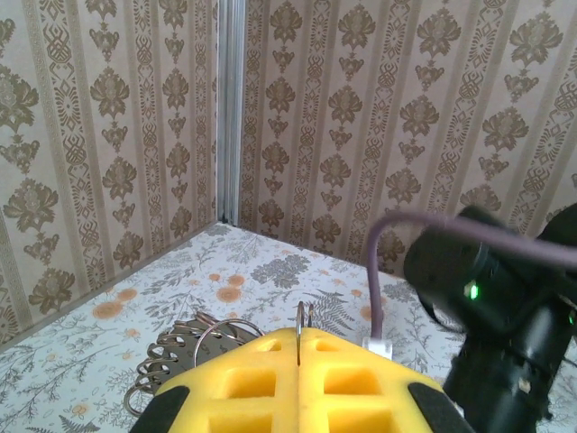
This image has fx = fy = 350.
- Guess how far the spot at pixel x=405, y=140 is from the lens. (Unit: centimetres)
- 66.0 cm.
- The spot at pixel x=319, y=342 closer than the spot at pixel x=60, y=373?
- Yes.
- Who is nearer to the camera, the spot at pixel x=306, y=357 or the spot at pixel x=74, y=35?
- The spot at pixel x=306, y=357.
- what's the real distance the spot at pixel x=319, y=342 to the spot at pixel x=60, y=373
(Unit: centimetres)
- 46.6 cm.
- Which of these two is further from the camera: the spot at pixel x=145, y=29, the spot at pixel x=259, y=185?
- The spot at pixel x=259, y=185.
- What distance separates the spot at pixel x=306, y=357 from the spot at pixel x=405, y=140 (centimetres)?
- 64.7 cm.
